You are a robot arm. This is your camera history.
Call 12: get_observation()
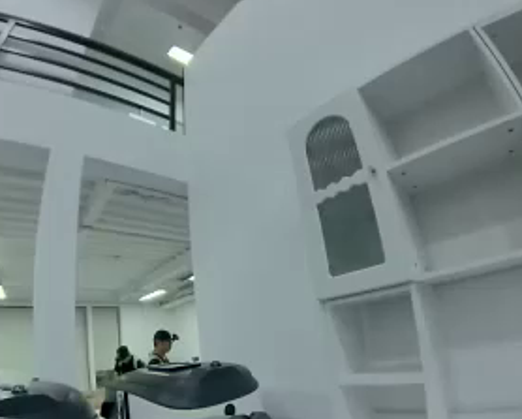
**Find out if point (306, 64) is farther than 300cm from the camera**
Nope.

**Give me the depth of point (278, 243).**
Approximately 140cm.

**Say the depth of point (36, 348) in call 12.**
Approximately 104cm.

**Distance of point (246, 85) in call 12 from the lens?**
Approximately 193cm.

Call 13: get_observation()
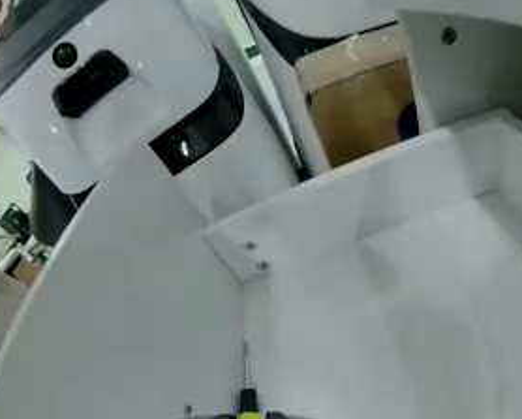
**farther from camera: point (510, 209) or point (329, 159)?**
Point (329, 159).

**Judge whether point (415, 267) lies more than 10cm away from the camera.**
Yep.

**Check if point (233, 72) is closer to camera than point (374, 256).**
Nope.

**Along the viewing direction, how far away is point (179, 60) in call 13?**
Approximately 59cm.

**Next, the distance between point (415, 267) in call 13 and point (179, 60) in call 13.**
Approximately 60cm.

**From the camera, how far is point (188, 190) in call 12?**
Approximately 220cm.

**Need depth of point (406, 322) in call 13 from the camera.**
Approximately 19cm.

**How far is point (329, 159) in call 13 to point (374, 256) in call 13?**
Approximately 16cm.

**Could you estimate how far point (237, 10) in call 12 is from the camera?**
Approximately 236cm.

